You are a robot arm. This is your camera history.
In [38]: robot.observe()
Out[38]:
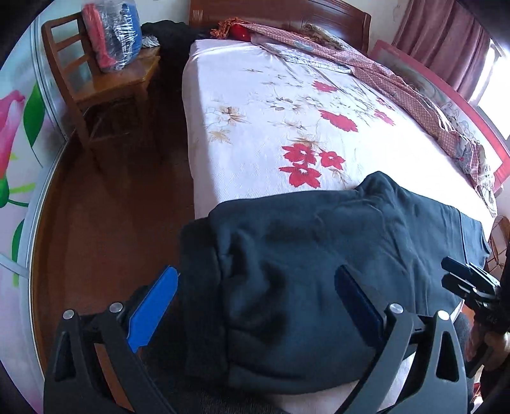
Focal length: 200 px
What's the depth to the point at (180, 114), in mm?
1101 mm
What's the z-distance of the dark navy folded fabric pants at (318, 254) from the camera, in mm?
181 mm
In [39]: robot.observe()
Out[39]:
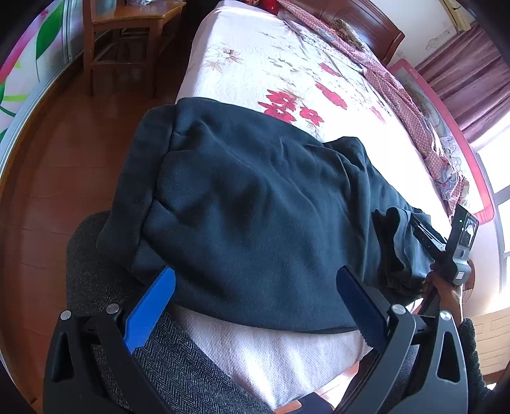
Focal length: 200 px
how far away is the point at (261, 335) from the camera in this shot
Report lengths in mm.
151 mm
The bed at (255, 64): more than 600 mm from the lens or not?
no
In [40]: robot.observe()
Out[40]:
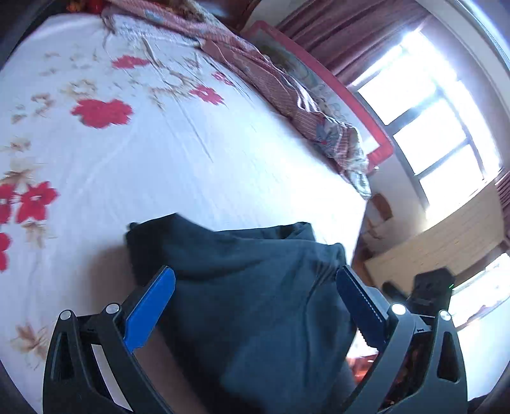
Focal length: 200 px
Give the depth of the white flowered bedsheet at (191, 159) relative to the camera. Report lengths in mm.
278 mm
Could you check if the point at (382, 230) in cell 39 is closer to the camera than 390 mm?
yes
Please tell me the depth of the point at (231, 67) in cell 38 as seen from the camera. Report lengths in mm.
495 mm
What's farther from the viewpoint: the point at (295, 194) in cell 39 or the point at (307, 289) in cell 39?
the point at (295, 194) in cell 39
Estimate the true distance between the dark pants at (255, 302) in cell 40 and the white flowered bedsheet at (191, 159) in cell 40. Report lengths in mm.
220 mm
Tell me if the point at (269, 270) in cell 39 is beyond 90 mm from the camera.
yes
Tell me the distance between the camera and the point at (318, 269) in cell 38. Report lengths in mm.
166 mm
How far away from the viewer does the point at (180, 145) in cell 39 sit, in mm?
141 mm
